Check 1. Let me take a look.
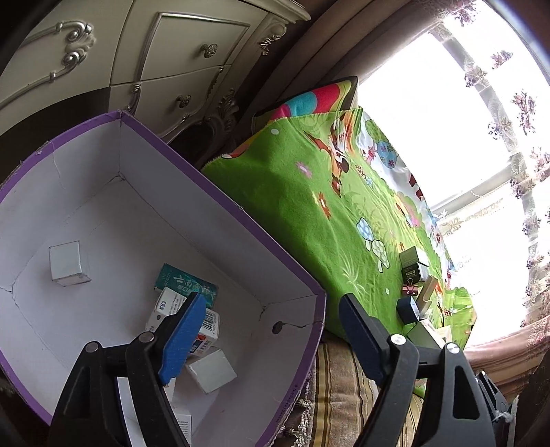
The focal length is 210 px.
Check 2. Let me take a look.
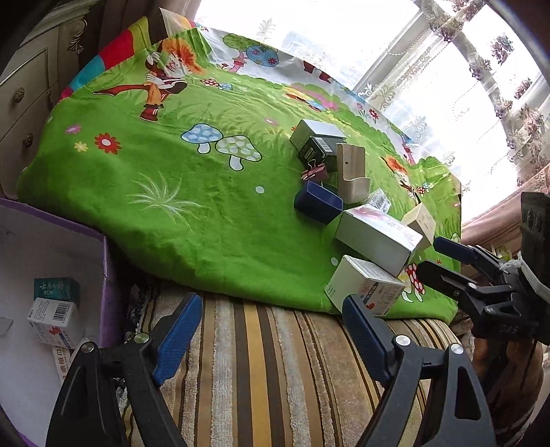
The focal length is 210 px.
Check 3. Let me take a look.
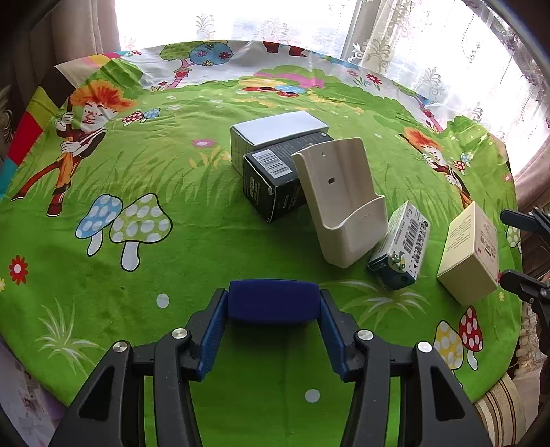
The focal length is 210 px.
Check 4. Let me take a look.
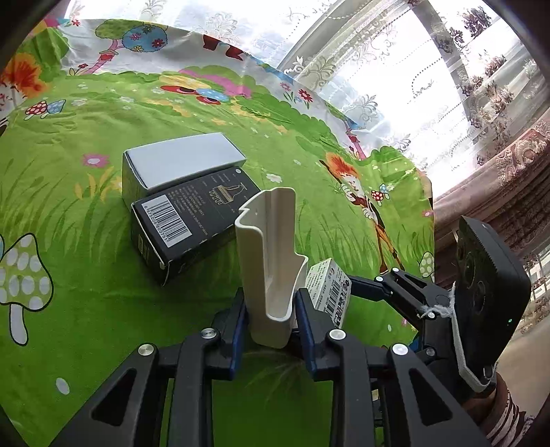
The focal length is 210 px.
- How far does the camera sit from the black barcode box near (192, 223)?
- About 103 millimeters from the camera.
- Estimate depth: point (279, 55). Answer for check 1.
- Estimated at 359 millimeters.
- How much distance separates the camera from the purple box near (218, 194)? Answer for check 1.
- Depth: 184 millimeters.
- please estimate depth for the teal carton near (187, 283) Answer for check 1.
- I'd say 217 millimeters.
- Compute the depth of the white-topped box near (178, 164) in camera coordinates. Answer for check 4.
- Around 113 millimeters.
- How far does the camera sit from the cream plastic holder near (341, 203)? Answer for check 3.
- Its depth is about 150 millimeters.
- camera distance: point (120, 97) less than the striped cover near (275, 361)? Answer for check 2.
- Nope
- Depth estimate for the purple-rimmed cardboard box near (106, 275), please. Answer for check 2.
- It's about 120 millimeters away.
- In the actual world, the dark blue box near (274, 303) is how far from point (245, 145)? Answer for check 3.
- Somewhere around 113 millimeters.
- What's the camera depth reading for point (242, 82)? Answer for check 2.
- It's about 357 millimeters away.
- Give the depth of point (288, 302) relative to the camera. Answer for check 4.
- The camera is 116 millimeters from point (288, 302).
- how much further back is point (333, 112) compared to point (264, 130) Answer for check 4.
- By about 195 millimeters.
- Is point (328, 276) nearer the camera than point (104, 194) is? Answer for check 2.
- Nope
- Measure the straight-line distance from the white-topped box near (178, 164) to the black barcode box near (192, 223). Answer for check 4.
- Around 41 millimeters.
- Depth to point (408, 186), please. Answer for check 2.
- About 461 millimeters.
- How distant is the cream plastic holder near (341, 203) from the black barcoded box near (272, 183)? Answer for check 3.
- They're about 56 millimeters apart.
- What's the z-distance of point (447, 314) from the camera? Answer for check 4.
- Point (447, 314) sits about 114 millimeters away.
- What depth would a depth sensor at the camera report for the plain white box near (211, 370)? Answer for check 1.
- Depth: 186 millimeters.
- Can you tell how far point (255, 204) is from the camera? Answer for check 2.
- I'd estimate 213 millimeters.
